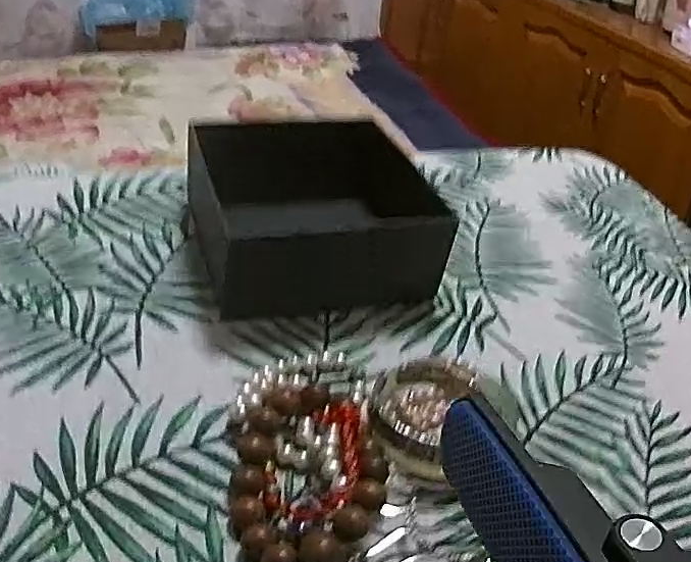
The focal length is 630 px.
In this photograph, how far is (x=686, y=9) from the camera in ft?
4.662

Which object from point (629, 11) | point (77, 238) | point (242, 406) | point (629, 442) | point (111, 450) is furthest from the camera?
point (629, 11)

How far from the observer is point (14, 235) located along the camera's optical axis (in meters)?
0.372

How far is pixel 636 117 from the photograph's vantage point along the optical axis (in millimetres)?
1412

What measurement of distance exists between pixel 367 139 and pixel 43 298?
0.790ft

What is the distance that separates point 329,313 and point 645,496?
0.685 ft

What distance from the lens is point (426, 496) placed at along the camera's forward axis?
28.3 centimetres

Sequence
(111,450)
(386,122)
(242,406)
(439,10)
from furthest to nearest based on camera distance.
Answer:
(439,10), (386,122), (242,406), (111,450)

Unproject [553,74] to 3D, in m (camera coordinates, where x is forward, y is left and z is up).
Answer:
(1.634, -0.609, 0.550)

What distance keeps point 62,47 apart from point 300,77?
1.066 metres

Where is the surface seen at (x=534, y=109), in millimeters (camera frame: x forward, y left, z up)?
(1737, -571, 478)

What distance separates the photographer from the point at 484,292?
1.356 ft

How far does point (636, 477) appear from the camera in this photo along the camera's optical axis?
0.308 m

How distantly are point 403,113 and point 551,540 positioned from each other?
1326 millimetres

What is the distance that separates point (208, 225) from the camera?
349 mm

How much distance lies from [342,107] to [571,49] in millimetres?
721

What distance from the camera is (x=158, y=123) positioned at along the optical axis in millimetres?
1148

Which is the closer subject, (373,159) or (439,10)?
(373,159)

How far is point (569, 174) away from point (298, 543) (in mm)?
461

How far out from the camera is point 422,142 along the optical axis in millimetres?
1253

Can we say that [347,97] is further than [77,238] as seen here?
Yes

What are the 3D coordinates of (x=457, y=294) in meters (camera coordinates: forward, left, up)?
(0.408, -0.074, -0.009)
